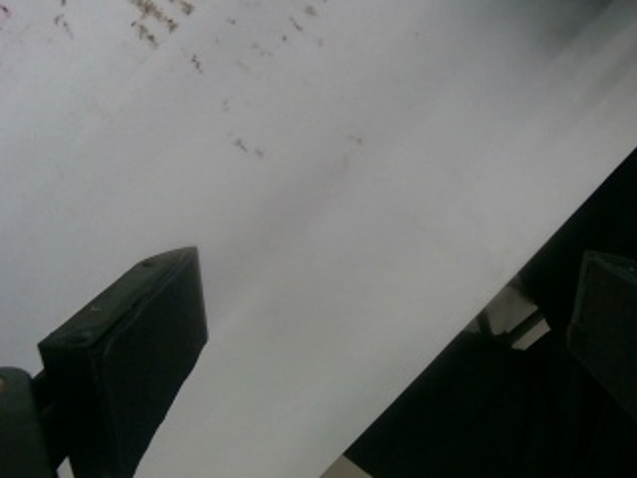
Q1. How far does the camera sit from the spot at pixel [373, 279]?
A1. The depth is 0.242 m.

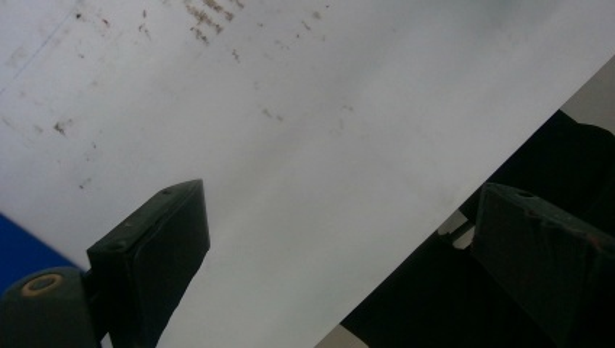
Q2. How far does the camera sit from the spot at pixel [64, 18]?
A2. The depth is 0.205 m.

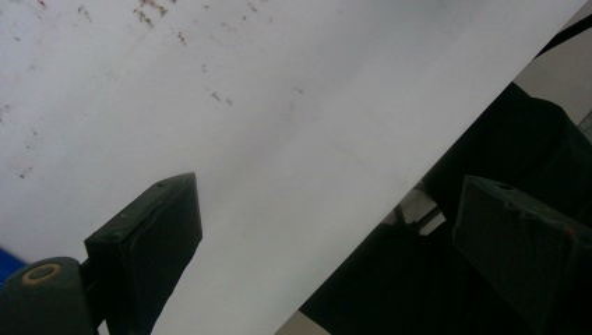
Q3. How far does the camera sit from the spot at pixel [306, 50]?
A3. The depth is 0.221 m.

